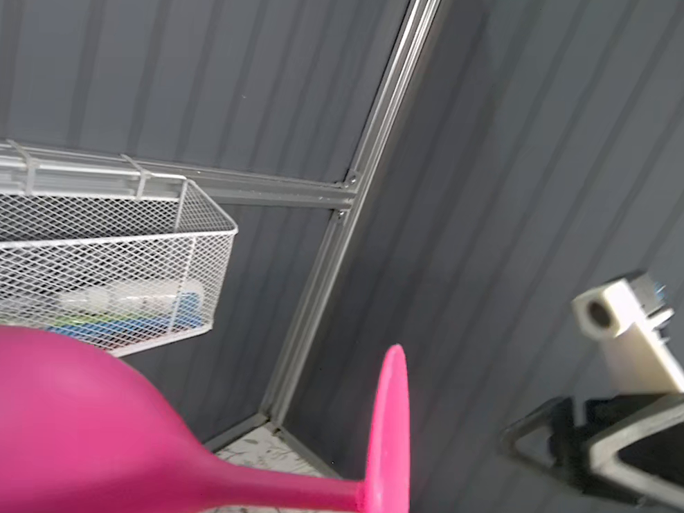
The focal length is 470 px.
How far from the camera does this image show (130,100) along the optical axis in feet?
1.481

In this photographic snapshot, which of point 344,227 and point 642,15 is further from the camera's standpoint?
point 344,227

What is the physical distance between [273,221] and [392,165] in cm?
23.1

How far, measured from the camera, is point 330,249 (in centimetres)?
86.5

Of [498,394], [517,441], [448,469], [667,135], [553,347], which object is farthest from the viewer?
[448,469]

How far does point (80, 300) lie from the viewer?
16.09 inches

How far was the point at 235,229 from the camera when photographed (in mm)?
460

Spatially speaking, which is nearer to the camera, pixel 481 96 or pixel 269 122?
pixel 269 122

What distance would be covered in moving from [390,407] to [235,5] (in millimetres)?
477

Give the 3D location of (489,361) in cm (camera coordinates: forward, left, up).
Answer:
(74.0, -24.3, -16.2)

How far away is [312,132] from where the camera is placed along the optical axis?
2.287 feet

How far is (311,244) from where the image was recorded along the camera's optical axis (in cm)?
83.5

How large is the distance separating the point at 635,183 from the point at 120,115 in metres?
0.626

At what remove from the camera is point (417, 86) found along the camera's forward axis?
77.7 cm

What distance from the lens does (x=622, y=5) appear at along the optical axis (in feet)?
2.035

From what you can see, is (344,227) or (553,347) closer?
(553,347)

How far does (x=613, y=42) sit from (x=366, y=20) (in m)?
0.335

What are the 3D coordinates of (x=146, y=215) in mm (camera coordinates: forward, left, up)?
(485, 195, 36)

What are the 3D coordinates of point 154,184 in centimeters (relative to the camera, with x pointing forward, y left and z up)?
(48.4, 18.6, 6.5)

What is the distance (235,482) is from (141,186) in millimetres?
388

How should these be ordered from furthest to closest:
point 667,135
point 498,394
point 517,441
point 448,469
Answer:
point 448,469
point 498,394
point 667,135
point 517,441

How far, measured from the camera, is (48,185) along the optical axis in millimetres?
401

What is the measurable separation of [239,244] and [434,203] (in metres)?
0.322
